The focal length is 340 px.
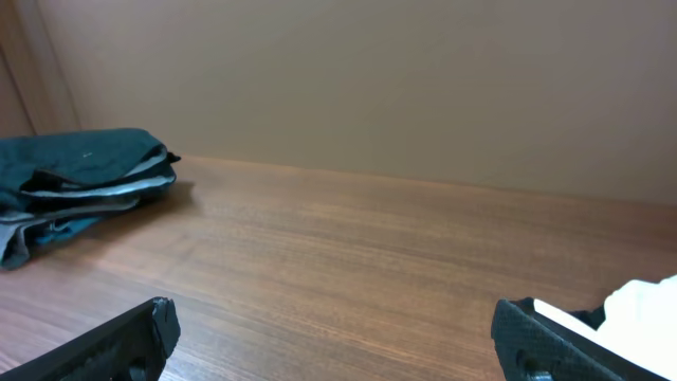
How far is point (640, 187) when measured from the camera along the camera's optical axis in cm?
49.7

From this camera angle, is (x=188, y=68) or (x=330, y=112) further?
(x=188, y=68)

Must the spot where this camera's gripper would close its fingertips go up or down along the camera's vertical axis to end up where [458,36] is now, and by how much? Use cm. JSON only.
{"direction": "up", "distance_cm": 25.7}

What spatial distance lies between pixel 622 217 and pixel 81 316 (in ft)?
2.23

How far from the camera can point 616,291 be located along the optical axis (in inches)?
13.16

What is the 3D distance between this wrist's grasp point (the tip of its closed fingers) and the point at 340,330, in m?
0.25

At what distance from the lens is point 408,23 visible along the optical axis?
1.685ft

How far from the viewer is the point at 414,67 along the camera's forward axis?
54.0 centimetres

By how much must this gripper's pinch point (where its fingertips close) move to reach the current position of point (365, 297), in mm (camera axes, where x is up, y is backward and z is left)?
(-79, -265, -32)

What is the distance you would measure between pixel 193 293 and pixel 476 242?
34.7 cm

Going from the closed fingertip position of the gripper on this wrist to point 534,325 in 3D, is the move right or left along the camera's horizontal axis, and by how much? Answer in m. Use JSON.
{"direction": "right", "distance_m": 0.046}

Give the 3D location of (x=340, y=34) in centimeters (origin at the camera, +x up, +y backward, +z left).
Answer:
(25.3, -55.9, -0.8)

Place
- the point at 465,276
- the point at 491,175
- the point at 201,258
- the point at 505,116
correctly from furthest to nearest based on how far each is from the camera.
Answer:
the point at 491,175, the point at 505,116, the point at 201,258, the point at 465,276

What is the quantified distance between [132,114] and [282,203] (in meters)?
0.53

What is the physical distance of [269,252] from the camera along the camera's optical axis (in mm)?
442

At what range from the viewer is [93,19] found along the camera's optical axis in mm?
738

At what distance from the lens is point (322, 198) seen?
574 millimetres

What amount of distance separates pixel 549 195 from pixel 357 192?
0.31 metres

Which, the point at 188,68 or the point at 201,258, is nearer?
the point at 201,258

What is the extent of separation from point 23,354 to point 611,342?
0.51 metres

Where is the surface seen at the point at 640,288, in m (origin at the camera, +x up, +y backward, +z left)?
(-0.098, -0.337, -0.302)

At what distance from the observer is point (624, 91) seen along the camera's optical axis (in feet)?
1.49

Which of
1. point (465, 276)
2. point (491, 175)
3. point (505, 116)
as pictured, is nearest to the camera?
point (465, 276)

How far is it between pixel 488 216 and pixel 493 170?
0.11m

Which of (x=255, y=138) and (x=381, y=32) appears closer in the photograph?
(x=381, y=32)

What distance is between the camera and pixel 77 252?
0.46 meters

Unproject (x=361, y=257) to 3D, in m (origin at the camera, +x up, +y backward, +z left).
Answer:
(-0.084, -0.423, -0.032)
